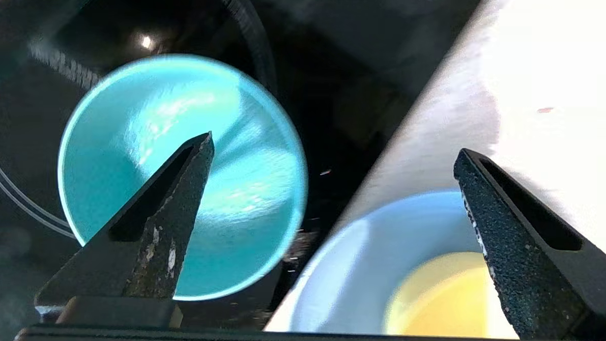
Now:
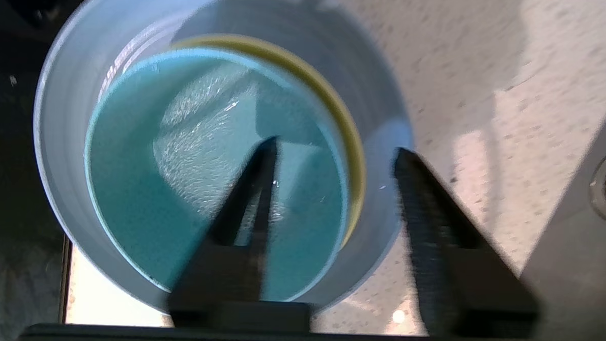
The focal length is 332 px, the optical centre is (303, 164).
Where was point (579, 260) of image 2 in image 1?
out of view
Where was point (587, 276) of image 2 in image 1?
out of view
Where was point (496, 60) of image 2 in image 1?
out of view
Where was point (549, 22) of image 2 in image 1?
out of view
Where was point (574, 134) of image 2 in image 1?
out of view
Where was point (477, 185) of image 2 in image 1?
out of view
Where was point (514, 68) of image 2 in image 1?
out of view
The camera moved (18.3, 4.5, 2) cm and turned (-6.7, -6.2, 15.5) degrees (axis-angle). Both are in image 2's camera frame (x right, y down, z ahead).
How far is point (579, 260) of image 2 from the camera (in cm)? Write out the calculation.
Match in image 1: out of view, so can't triangulate
Depth by eye ≈ 42.7 cm
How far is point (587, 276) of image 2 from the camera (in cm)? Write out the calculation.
Match in image 1: out of view, so can't triangulate
Depth by eye ≈ 43.3 cm
